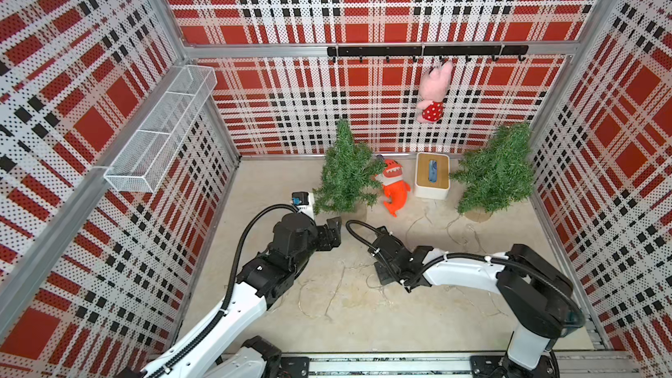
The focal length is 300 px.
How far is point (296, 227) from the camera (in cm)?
56.8
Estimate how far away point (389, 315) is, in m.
0.836
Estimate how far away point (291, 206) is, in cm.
65.9
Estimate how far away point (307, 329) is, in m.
0.824
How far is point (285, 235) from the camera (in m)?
0.556
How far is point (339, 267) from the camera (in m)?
0.936
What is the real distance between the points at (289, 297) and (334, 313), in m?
0.140
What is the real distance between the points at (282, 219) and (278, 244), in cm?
4.8
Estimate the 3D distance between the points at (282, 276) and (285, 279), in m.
0.009
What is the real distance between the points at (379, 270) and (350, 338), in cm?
19.5
